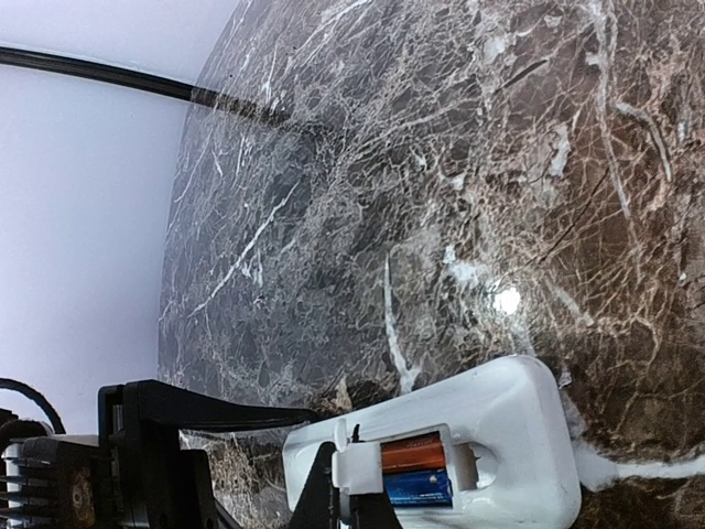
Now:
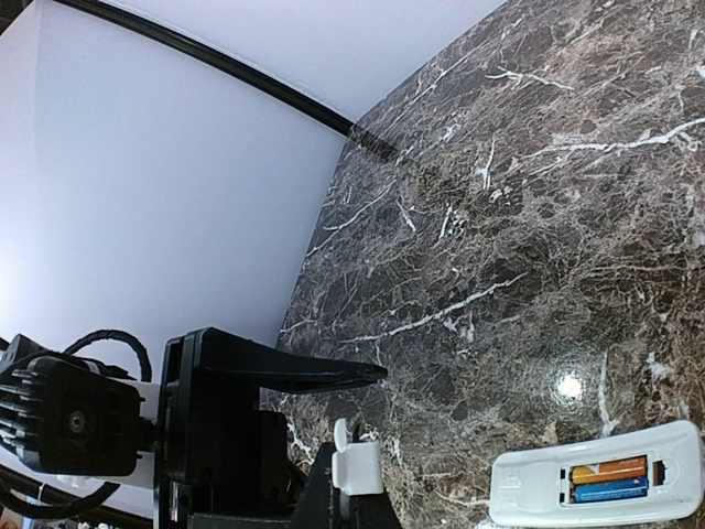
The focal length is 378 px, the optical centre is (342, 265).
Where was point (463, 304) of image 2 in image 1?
[253, 243]
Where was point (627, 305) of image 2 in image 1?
[404, 182]
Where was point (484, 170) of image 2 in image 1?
[267, 83]
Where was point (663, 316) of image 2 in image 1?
[458, 182]
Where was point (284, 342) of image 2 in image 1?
[162, 330]
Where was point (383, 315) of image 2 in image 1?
[207, 277]
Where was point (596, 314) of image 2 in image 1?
[368, 209]
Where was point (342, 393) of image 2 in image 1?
[194, 374]
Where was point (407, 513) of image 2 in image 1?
[252, 503]
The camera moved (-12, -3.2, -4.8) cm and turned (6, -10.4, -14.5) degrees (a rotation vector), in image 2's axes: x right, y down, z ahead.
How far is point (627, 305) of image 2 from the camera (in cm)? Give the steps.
Match in image 1: (404, 182)
Lens distortion: too large to triangulate
Depth ≈ 18.6 cm
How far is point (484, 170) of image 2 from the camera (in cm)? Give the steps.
Match in image 1: (267, 83)
Lens distortion: too large to triangulate
Depth ≈ 36.8 cm
